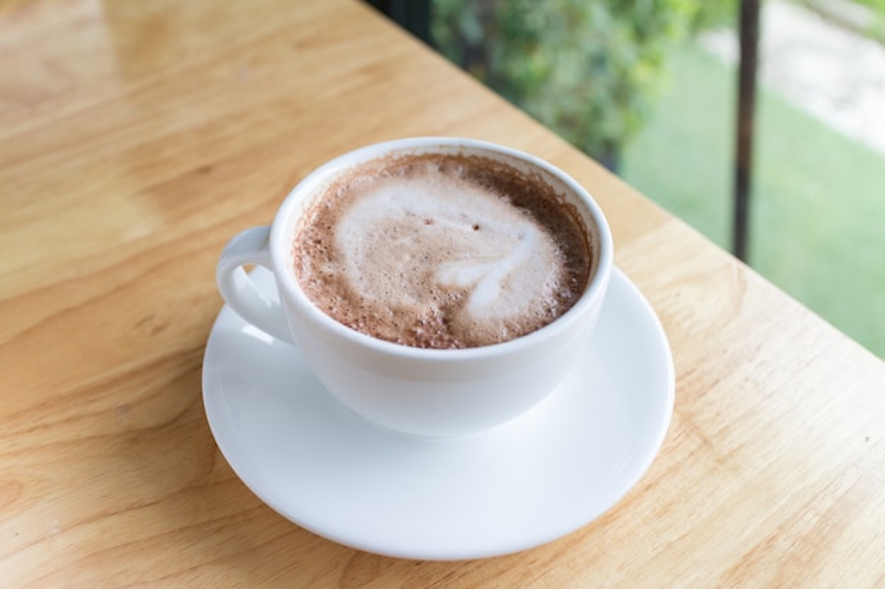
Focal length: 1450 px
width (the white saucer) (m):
0.130
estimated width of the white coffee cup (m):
0.106
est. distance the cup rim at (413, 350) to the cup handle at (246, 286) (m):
0.080
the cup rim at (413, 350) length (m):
0.101
